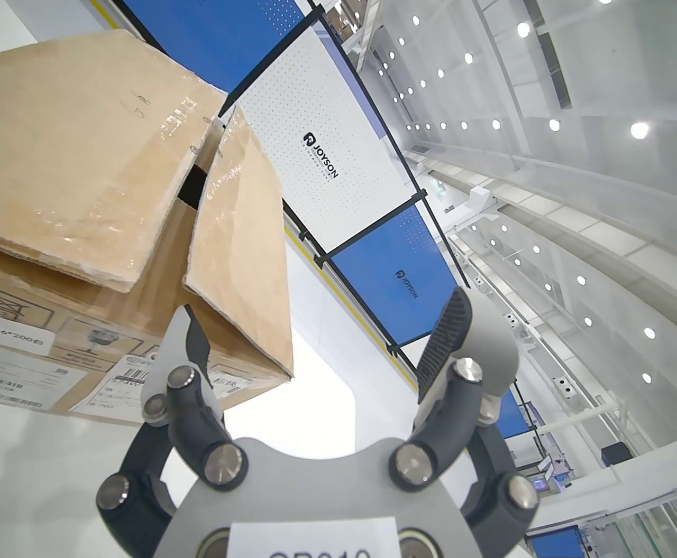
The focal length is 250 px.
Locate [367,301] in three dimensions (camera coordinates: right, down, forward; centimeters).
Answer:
(43.0, 28.4, 289.8)

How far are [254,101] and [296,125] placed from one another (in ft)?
1.179

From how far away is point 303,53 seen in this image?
176.5 centimetres

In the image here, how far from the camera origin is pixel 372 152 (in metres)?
2.135

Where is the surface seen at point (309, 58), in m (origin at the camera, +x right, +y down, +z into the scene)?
(-0.142, -1.596, 1.782)

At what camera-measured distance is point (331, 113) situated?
198.8 centimetres

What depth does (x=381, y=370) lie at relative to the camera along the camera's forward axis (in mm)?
2642

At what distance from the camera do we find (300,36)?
1.709m

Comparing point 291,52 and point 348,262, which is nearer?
point 291,52

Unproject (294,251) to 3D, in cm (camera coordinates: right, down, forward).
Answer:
(-30.8, -21.7, 228.5)

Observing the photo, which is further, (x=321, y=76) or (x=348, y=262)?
(x=348, y=262)

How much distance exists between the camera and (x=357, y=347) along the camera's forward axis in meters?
2.421

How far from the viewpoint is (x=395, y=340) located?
10.421ft

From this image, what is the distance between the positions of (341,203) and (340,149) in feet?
1.500

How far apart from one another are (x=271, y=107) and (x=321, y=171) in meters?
0.624

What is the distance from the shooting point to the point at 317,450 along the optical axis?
40.7cm

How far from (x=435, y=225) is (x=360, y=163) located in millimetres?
934

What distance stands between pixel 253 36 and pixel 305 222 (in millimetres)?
1449

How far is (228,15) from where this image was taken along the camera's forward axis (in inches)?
64.20

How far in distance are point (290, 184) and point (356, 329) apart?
1.537 m
